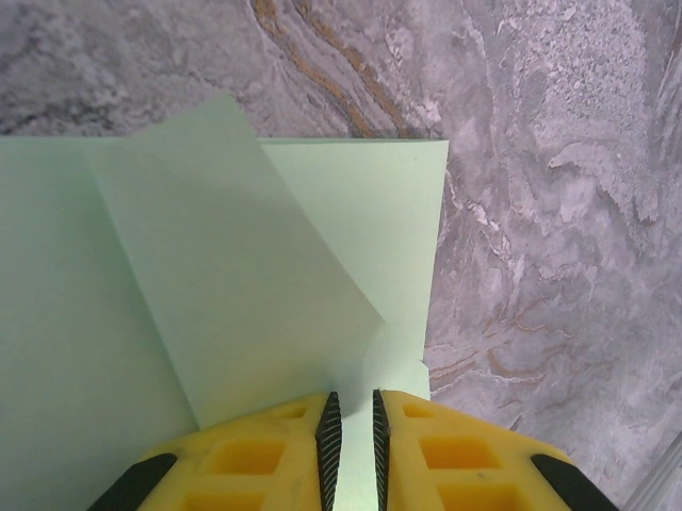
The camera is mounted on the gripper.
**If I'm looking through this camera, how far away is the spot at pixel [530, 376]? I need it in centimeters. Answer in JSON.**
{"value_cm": 15.8}

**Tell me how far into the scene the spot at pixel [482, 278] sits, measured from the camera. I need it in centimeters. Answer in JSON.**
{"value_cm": 11.8}

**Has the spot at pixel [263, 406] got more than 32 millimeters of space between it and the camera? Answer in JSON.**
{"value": true}

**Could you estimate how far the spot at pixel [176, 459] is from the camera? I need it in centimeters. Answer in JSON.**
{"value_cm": 6.1}

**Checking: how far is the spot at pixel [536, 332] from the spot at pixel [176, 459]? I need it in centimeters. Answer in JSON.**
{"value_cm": 13.0}

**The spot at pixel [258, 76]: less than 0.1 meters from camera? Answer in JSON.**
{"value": true}

